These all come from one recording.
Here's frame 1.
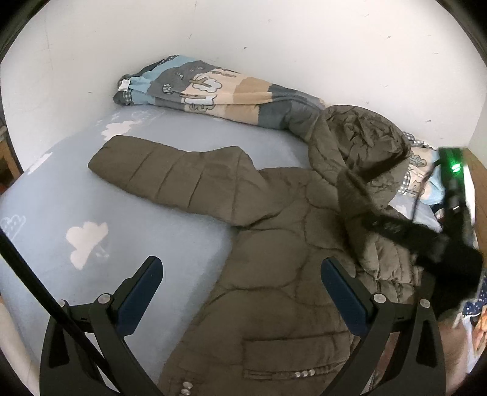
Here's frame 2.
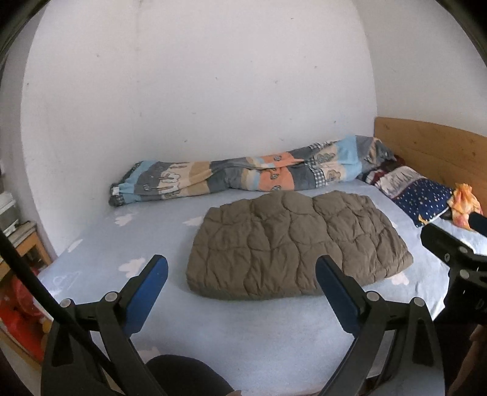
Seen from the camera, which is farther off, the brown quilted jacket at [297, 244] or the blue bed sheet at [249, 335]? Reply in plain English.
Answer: Given the brown quilted jacket at [297, 244] and the blue bed sheet at [249, 335], the farther one from the lens is the brown quilted jacket.
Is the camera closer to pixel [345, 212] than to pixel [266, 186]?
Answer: Yes.
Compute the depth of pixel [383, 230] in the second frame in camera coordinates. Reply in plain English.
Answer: The scene depth at pixel [383, 230] in the second frame is 373 mm.
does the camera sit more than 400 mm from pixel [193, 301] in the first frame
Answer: No.
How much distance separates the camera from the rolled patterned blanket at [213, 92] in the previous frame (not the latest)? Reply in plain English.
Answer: The rolled patterned blanket at [213, 92] in the previous frame (not the latest) sits 564 mm from the camera.
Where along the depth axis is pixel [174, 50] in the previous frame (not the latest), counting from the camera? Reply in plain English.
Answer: In camera coordinates, pixel [174, 50] in the previous frame (not the latest) has a depth of 734 mm.
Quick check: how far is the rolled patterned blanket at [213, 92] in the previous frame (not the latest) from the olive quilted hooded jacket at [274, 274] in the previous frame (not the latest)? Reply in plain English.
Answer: In the real scene, the rolled patterned blanket at [213, 92] in the previous frame (not the latest) and the olive quilted hooded jacket at [274, 274] in the previous frame (not the latest) are separated by 603 mm, point to point.
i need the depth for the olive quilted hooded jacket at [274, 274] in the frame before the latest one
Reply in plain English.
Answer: The z-distance from the camera to the olive quilted hooded jacket at [274, 274] in the frame before the latest one is 229 mm.
